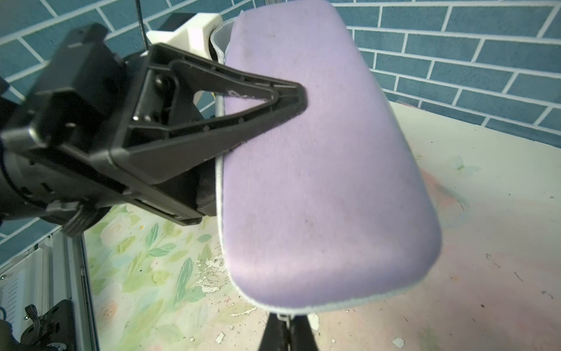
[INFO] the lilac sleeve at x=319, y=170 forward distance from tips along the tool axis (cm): 1.0
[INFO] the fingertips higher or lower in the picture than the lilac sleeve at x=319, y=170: lower
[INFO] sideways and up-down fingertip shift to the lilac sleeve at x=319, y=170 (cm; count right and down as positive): (1.4, -5.6)
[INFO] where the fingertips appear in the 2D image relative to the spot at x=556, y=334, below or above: above
